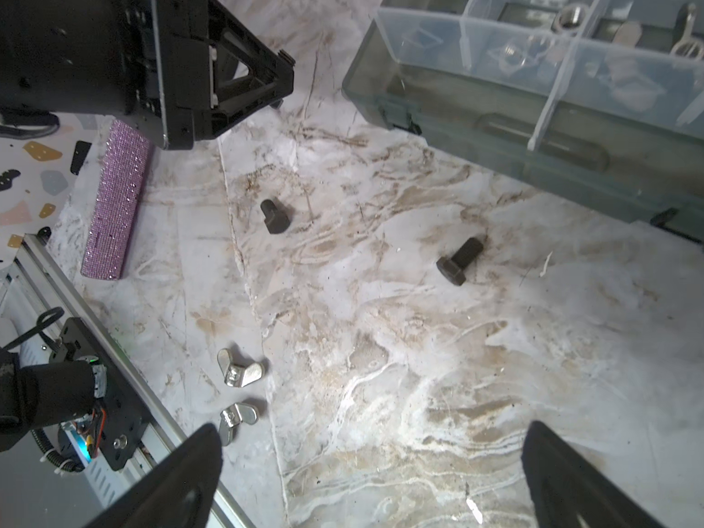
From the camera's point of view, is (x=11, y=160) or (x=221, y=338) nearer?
(x=221, y=338)

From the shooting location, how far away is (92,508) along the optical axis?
37.4 cm

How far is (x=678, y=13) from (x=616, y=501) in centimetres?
27.5

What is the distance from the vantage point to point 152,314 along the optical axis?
0.381 meters

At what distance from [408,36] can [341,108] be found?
0.288 ft

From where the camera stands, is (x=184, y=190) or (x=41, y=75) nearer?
(x=41, y=75)

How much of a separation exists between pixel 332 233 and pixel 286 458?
0.631ft

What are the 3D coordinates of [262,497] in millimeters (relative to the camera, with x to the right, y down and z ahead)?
(-80, 196, 283)

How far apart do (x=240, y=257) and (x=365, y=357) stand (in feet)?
0.555

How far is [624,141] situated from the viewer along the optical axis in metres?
0.197

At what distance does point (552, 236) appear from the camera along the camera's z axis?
0.210 metres

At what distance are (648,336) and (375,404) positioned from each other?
19.1 centimetres

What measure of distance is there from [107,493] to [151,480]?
16.43 inches

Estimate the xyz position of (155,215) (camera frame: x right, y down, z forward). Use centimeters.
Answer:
(-24.6, -5.7, 40.6)

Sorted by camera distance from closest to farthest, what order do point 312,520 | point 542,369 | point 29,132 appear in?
point 29,132 < point 542,369 < point 312,520

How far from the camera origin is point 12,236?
53.2cm

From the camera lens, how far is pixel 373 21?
0.241m

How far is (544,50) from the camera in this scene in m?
0.184

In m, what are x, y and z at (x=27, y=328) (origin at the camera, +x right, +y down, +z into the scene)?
(-0.478, 0.090, 0.489)

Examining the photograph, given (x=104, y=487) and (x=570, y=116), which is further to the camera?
(x=104, y=487)

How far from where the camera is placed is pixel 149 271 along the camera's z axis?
39.6cm

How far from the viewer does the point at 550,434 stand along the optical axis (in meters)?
0.082

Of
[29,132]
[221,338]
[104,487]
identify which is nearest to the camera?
[29,132]
